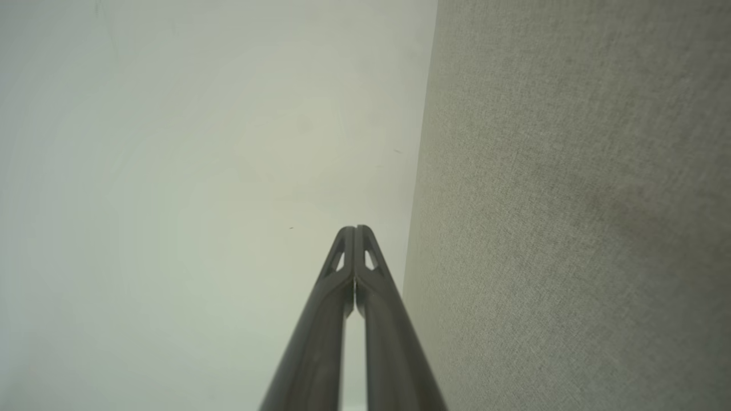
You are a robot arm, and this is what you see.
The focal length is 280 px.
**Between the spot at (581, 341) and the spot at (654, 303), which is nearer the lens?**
The spot at (654, 303) is closer to the camera.

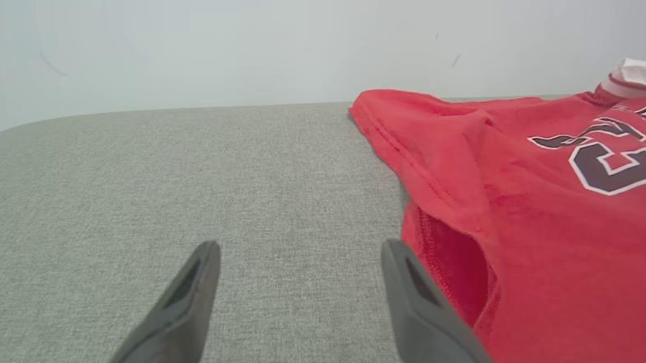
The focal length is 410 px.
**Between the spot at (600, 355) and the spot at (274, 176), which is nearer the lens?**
The spot at (600, 355) is closer to the camera.

